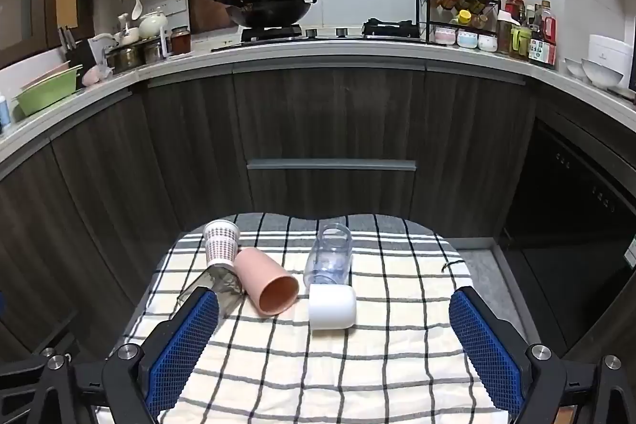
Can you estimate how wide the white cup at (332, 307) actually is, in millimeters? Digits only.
67
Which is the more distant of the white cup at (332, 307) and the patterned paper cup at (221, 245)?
patterned paper cup
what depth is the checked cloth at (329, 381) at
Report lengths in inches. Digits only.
13.7
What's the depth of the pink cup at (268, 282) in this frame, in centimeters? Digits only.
40.8
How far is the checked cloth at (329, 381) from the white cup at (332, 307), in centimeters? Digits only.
10.6
